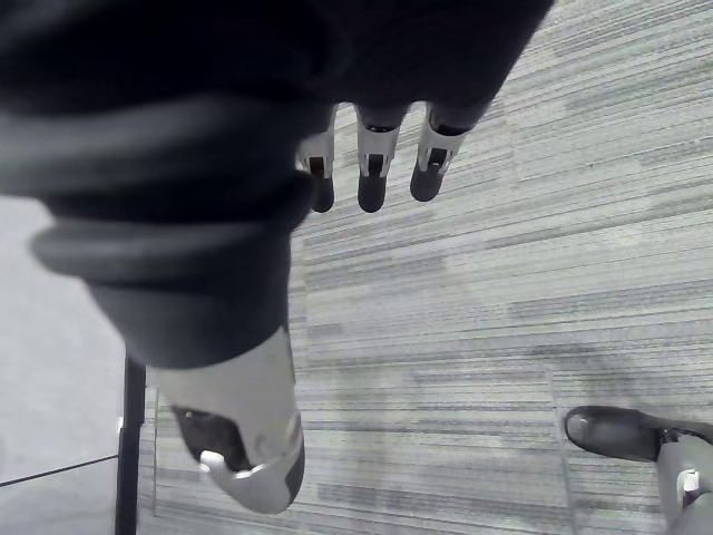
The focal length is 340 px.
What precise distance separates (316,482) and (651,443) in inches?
24.25

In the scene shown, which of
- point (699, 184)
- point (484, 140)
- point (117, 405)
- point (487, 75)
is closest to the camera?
point (487, 75)

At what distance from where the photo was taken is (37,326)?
0.774 m

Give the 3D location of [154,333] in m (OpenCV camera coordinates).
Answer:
(-0.036, 0.010, 0.063)

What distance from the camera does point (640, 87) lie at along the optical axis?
1.925ft

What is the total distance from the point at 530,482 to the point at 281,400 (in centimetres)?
65.3

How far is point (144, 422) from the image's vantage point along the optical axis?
3.082 ft

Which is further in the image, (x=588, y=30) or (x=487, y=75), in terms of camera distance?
(x=588, y=30)

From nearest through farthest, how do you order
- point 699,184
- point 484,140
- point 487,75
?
point 487,75 → point 699,184 → point 484,140

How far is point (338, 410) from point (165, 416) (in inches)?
23.46

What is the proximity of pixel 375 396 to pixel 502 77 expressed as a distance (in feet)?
2.330

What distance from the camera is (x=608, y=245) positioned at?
0.566 m

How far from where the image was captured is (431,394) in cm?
65.9

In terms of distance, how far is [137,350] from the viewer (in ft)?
0.223

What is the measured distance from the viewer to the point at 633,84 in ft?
1.943

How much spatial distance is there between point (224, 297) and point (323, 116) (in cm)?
3.6

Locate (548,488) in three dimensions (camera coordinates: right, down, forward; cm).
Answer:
(33.3, 34.5, 54.5)

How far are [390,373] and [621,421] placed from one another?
0.385m

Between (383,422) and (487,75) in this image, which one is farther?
(383,422)

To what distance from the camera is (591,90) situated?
0.623m

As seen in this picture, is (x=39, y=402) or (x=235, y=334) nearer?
(x=235, y=334)

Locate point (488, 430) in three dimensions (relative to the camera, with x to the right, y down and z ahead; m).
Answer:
(0.256, 0.274, 0.602)

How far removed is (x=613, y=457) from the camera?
1.674 feet
